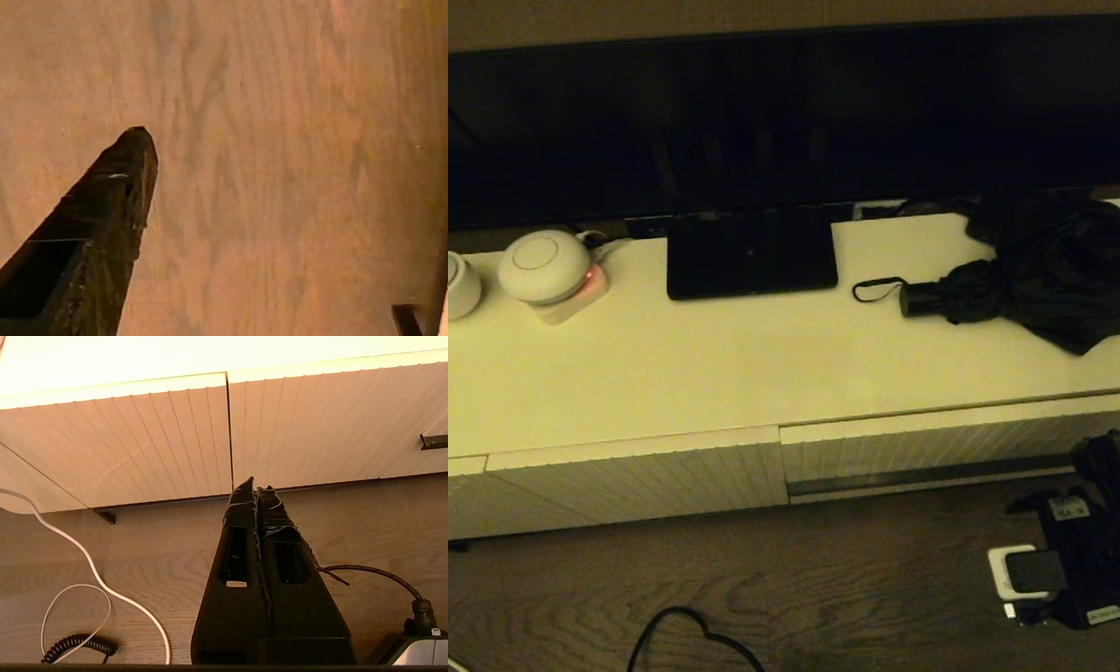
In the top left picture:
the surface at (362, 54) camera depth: 16.4 in.
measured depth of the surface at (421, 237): 19.4 in.
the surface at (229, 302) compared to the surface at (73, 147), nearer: The surface at (73, 147).
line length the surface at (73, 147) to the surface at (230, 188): 5.1 in.
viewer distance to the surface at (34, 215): 19.1 in.
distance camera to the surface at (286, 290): 20.5 in.
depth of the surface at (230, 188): 18.6 in.
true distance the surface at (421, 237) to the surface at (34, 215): 13.4 in.
